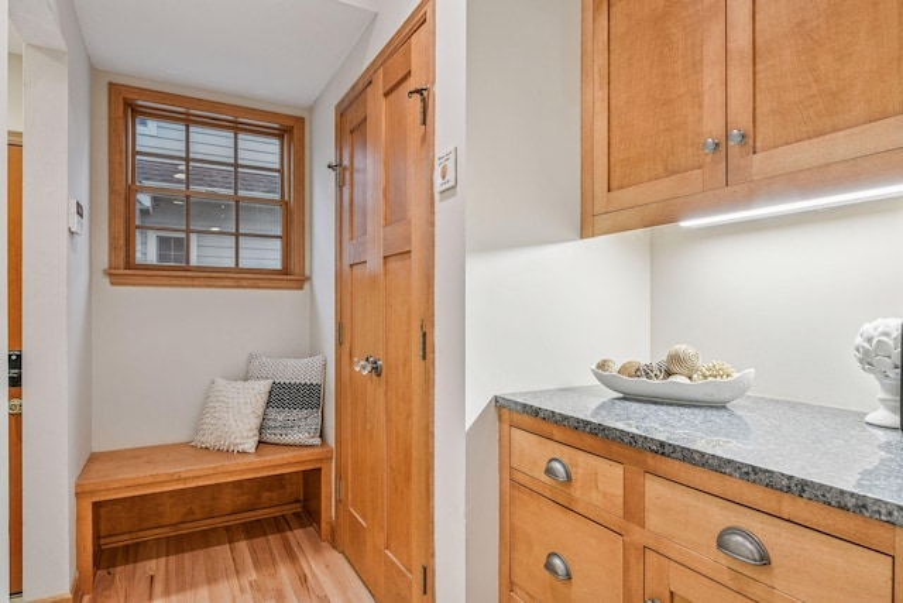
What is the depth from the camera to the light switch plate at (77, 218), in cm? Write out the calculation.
Edge pixels: (76, 198), (75, 234)
Real size across the line of sight ≈ 15.0 cm
Size in pixels = √((76 - 75)² + (234 - 198)²) = 36 px
Focal length ≈ 520 px
Depth = focal length · real size / size in pixels = 520 · 15.0 / 36 = 216.7 cm
